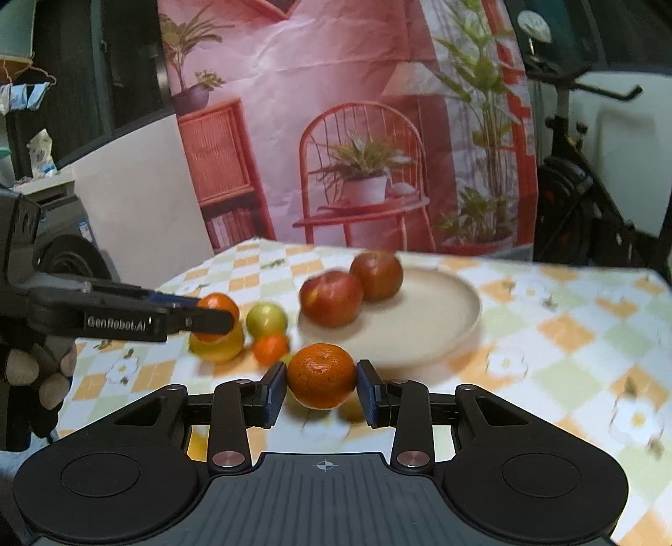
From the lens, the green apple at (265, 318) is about 12.7 inches away.
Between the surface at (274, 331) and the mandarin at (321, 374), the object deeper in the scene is the surface at (274, 331).
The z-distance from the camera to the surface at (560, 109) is 30.3 inches.
